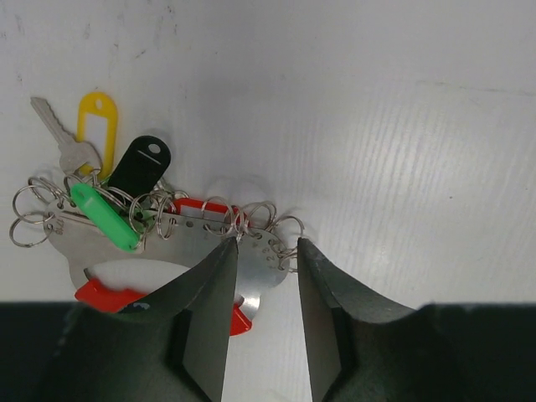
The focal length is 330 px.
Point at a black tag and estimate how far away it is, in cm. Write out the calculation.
Position in the image: (146, 159)
Edges: (123, 155), (159, 178)
Apparent span = √((159 - 123)² + (178 - 155)²) = 43 px
Physical span ≈ 2.2 cm
Distance from the camera = focal length × physical span / apparent span = 330 × 2.2 / 43 = 16.9 cm
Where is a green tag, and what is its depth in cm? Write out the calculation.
Position in the image: (86, 198)
Edges: (73, 185), (134, 248)
Apparent span = √((134 - 73)² + (248 - 185)²) = 88 px
Physical span ≈ 4.7 cm
Distance from the camera = focal length × physical span / apparent span = 330 × 4.7 / 88 = 17.6 cm
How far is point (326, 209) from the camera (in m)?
0.181
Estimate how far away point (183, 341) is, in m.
0.063
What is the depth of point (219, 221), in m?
0.188
